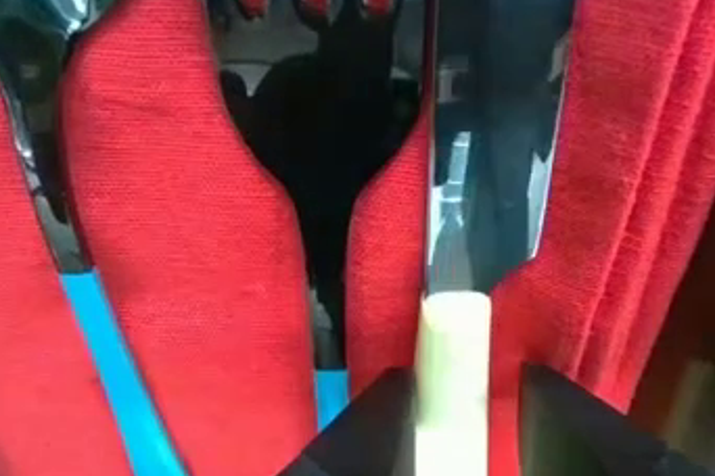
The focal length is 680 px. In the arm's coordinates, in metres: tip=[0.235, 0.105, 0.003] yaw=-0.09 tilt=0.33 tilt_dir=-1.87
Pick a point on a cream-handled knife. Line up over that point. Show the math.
Cream-handled knife: pixel (452, 347)
Spot straight below the gripper: (462, 391)
Gap right in the image ≈ -0.002 m
Gap up in the image ≈ 0.012 m
Image right, in the arm's axes = (cos(yaw), sin(yaw)) = (cos(-0.09), sin(-0.09)) = (0.996, -0.090)
Image up, in the arm's axes = (-sin(yaw), cos(yaw)) = (0.090, 0.996)
Move = gap right × image right + gap up × image up = -0.002 × (0.996, -0.090) + 0.012 × (0.090, 0.996) = (-0.001, 0.012) m
New position = tip + move = (0.235, 0.105) + (-0.001, 0.012) = (0.234, 0.117) m
Length of the move = √((-0.001)² + 0.012²) = 0.012 m
Already lined up (within 0.02 m)? 0.012 < 0.02, so yes
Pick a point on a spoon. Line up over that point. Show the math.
Spoon: pixel (9, 3)
Spot straight below the gripper: (462, 391)
Gap right in the image ≈ -0.057 m
Gap up in the image ≈ 0.059 m
Image right, in the arm's axes = (cos(yaw), sin(yaw)) = (cos(-0.09), sin(-0.09)) = (0.996, -0.090)
Image up, in the arm's axes = (-sin(yaw), cos(yaw)) = (0.090, 0.996)
Move = gap right × image right + gap up × image up = -0.057 × (0.996, -0.090) + 0.059 × (0.090, 0.996) = (-0.051, 0.064) m
New position = tip + move = (0.235, 0.105) + (-0.051, 0.064) = (0.184, 0.169) m
Length of the move = √((-0.051)² + 0.064²) = 0.082 m
Already lined up (within 0.02 m)? 0.082 ≥ 0.02, so no
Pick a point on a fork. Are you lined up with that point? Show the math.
Fork: pixel (281, 24)
Spot straight below the gripper: (462, 391)
Gap right in the image ≈ -0.024 m
Gap up in the image ≈ 0.057 m
Image right, in the arm's axes = (cos(yaw), sin(yaw)) = (cos(-0.09), sin(-0.09)) = (0.996, -0.090)
Image up, in the arm's axes = (-sin(yaw), cos(yaw)) = (0.090, 0.996)
Move = gap right × image right + gap up × image up = -0.024 × (0.996, -0.090) + 0.057 × (0.090, 0.996) = (-0.019, 0.059) m
New position = tip + move = (0.235, 0.105) + (-0.019, 0.059) = (0.216, 0.164) m
Length of the move = √((-0.019)² + 0.059²) = 0.062 m
Lined up (within 0.02 m)? 0.062 ≥ 0.02, so no
